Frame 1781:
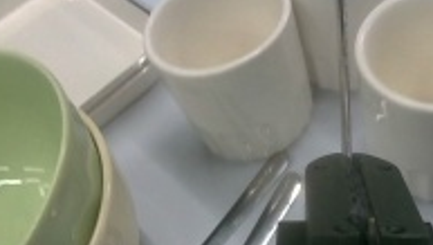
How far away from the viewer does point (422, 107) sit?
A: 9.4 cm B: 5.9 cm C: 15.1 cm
C
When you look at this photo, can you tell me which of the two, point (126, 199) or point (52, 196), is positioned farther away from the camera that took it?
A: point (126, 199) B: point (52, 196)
A
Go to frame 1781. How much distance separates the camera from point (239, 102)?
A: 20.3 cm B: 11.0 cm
A
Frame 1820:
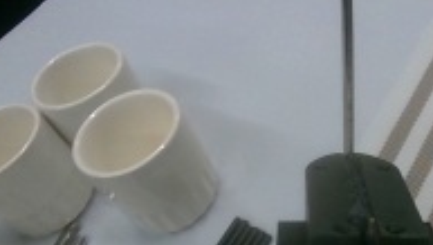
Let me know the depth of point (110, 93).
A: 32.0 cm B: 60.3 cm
A
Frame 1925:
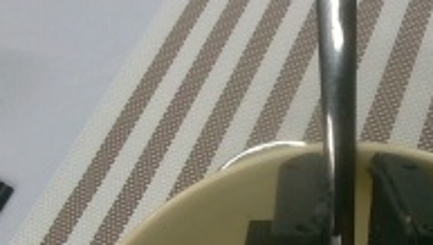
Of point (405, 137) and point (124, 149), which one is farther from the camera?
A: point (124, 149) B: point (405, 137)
A
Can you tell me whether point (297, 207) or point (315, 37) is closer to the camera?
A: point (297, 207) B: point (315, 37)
A
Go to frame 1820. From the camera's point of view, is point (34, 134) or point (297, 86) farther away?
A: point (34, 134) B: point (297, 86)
B
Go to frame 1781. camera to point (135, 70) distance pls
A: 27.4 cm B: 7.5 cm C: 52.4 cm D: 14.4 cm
A
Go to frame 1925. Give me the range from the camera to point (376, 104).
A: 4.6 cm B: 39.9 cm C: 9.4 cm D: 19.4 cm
D
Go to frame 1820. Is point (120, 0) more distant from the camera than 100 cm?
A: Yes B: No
B
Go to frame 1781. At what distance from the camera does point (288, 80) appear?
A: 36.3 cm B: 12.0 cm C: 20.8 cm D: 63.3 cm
C
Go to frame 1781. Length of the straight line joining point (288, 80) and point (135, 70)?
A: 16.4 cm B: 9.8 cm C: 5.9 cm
B
